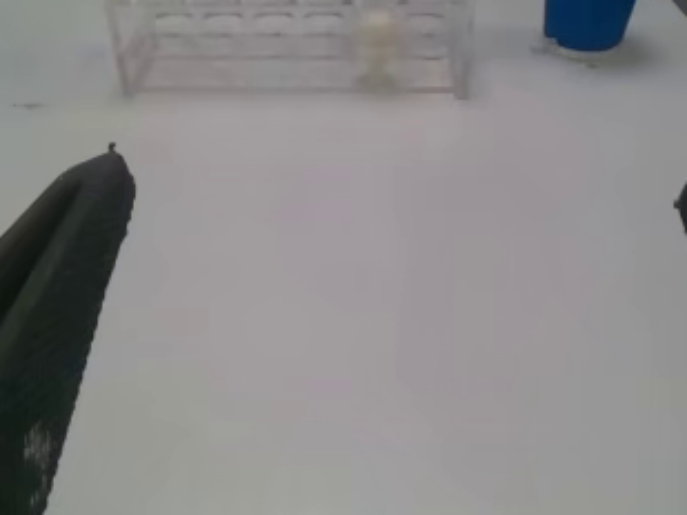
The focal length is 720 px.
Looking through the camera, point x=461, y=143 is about 44 centimeters away.
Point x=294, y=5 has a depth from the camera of 50 centimeters.
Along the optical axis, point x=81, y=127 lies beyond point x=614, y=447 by 18 centimeters.
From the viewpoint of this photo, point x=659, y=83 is 50 centimeters away.
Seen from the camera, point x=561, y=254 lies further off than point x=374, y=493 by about 9 centimeters.
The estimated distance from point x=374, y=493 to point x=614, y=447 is 10 centimeters.
